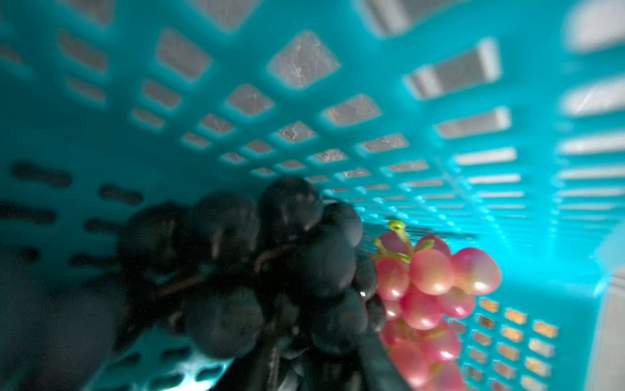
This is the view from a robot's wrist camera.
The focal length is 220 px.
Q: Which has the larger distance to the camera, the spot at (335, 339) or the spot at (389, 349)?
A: spot at (389, 349)
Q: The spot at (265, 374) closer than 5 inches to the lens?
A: yes
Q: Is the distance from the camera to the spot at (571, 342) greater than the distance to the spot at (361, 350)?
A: yes
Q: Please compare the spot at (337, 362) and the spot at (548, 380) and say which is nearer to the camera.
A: spot at (337, 362)
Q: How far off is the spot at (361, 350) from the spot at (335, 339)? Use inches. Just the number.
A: 0.3
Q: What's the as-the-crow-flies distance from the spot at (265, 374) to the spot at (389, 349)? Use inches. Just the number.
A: 2.9
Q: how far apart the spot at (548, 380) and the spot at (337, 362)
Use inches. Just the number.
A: 5.6
